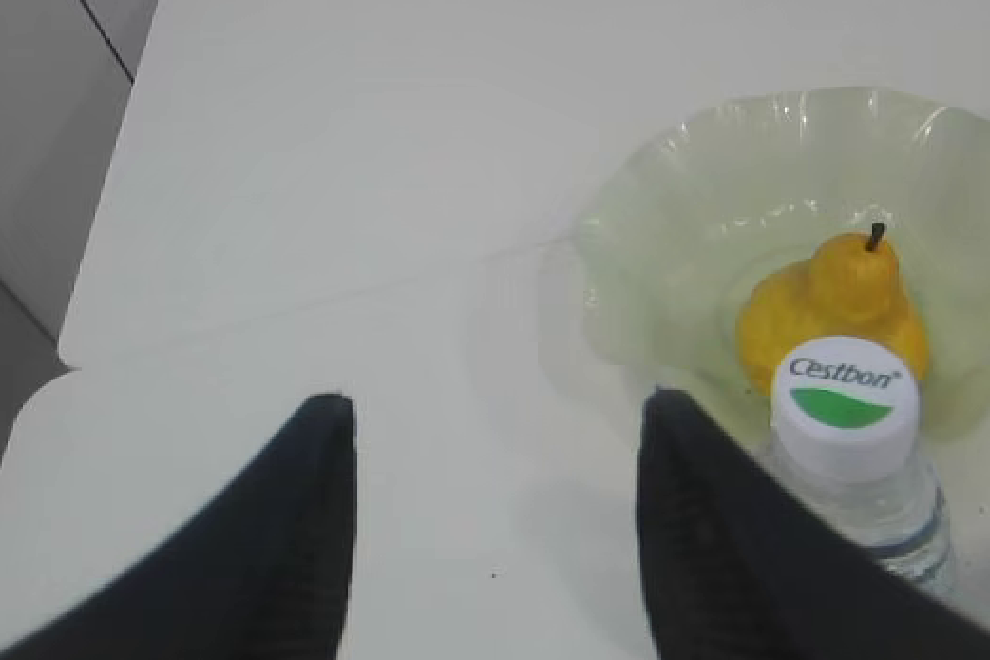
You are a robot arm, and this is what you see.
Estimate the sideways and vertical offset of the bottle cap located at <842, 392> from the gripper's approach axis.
right by 8.1cm, down by 4.3cm
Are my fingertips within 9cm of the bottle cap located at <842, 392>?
no
